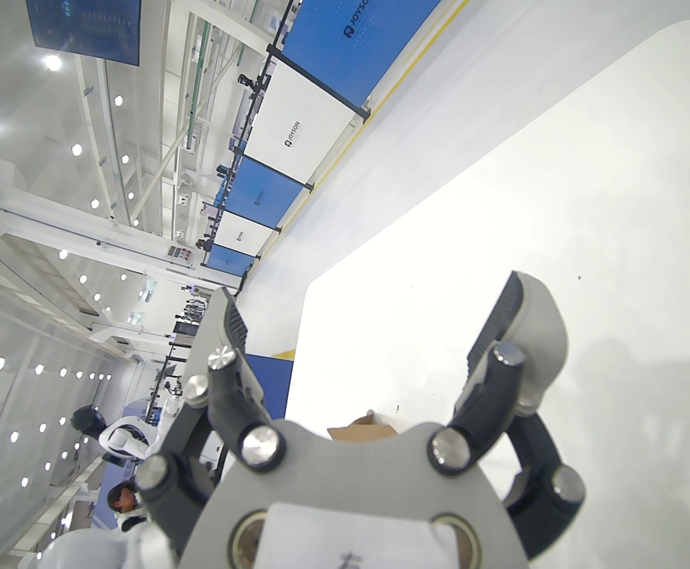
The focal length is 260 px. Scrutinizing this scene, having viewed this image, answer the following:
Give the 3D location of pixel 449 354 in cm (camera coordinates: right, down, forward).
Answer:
(13.9, 12.3, 37.4)

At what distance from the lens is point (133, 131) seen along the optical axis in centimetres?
410.3

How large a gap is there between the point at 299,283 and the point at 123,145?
4.29 metres

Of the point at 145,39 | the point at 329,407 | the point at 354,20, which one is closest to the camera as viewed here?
the point at 329,407

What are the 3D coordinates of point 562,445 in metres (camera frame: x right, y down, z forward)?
(0.197, 0.169, 0.236)

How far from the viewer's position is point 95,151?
3.73 m

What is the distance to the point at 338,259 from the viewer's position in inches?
92.95

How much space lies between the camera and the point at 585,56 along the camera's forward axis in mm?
1039

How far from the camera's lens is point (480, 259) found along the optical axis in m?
0.39

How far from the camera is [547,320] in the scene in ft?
0.25

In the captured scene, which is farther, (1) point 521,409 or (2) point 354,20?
(2) point 354,20

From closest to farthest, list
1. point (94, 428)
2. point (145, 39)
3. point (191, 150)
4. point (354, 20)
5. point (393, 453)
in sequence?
1. point (393, 453)
2. point (94, 428)
3. point (354, 20)
4. point (145, 39)
5. point (191, 150)

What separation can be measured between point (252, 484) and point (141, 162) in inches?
257.01

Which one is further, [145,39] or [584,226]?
[145,39]

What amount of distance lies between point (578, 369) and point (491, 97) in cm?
167.7

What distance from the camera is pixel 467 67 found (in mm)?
1711

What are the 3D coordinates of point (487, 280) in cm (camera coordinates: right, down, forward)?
(18.7, 1.6, 36.7)

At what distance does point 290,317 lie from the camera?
9.539ft

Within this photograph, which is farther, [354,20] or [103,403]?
[103,403]

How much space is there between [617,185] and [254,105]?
347.5cm

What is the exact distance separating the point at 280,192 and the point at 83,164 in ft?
10.54

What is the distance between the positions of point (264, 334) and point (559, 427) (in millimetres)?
3608

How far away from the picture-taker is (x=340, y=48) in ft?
7.89
